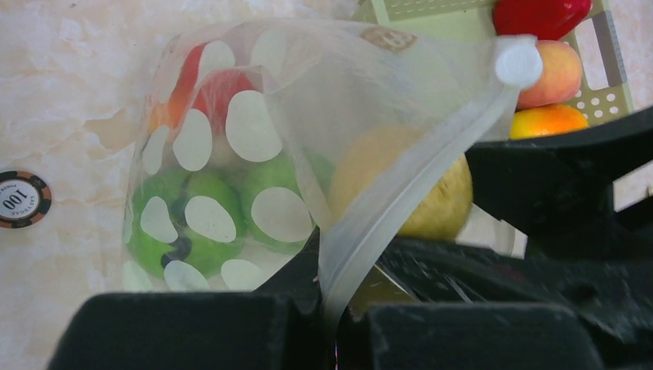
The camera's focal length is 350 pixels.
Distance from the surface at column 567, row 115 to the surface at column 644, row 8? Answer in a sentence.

In the real scene, the surface at column 644, row 8 and the surface at column 567, row 115 are separated by 34.8 cm, point to point.

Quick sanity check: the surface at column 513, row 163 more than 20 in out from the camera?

no

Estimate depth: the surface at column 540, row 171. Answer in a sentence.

The range from the camera to the surface at column 540, row 171 is 17.0 cm.

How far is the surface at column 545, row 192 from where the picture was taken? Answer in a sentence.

The z-distance from the camera to the surface at column 545, row 192 is 17.5 cm.

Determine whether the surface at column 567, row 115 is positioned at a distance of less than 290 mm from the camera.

no

